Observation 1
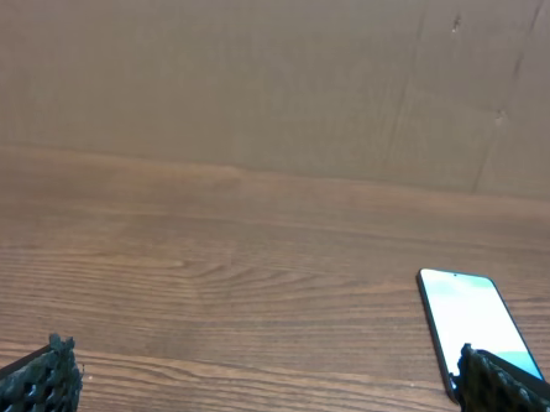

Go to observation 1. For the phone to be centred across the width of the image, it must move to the left.
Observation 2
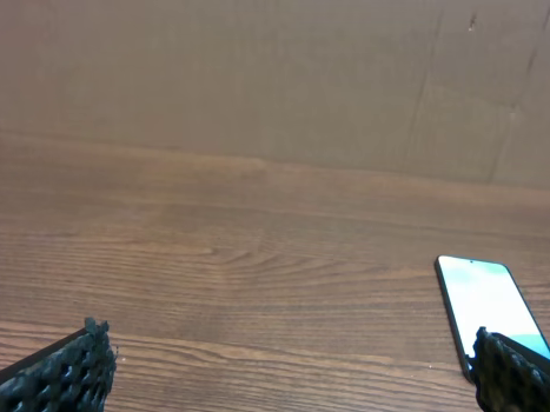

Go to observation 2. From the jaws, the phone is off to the right as seen in the photo.
